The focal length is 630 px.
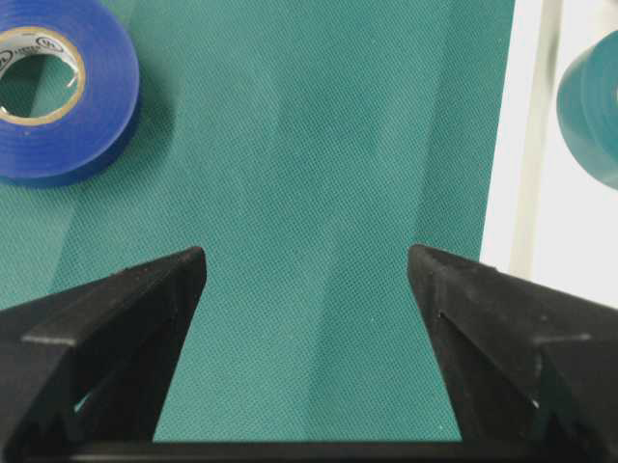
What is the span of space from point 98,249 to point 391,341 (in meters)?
0.121

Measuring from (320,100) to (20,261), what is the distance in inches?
5.31

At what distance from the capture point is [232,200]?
0.253 metres

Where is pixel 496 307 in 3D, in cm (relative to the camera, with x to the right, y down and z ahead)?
(3.2, 1.1, 10.2)

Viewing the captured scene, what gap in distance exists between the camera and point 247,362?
0.244 m

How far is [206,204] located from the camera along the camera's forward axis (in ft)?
0.824

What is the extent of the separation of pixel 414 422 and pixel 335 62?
6.02 inches

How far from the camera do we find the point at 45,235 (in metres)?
0.241

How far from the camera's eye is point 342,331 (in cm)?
25.1

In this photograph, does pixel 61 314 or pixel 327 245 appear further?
pixel 327 245

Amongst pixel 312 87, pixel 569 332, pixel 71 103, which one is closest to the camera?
pixel 569 332

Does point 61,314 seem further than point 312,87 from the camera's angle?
No

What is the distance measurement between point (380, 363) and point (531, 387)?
0.166m

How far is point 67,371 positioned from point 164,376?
0.144ft

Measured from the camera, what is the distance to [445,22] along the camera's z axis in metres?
0.277

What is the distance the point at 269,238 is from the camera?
0.253m

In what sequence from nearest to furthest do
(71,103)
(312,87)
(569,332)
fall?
(569,332) < (71,103) < (312,87)

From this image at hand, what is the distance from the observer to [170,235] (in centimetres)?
24.7

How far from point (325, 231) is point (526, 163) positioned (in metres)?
0.095

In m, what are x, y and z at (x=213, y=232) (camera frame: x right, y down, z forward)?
(-0.035, -0.002, 0.250)

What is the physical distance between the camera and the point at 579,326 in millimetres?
92

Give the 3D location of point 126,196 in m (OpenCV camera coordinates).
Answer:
(-0.070, -0.017, 0.247)

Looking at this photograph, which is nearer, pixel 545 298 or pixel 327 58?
pixel 545 298
